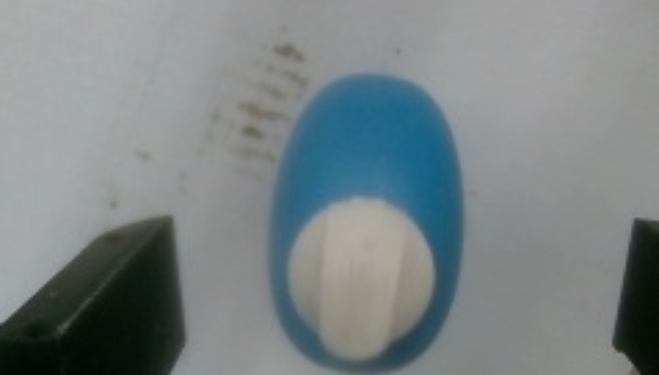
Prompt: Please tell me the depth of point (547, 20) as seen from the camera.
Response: 306 millimeters

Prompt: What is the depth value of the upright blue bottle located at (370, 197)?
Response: 140 millimeters

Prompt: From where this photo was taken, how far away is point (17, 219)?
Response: 333 millimeters

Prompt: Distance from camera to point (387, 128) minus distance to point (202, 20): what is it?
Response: -163 millimeters

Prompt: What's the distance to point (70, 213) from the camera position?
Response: 330 millimeters

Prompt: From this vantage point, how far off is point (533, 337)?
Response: 315 millimeters

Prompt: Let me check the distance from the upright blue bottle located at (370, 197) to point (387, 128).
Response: 24 millimeters

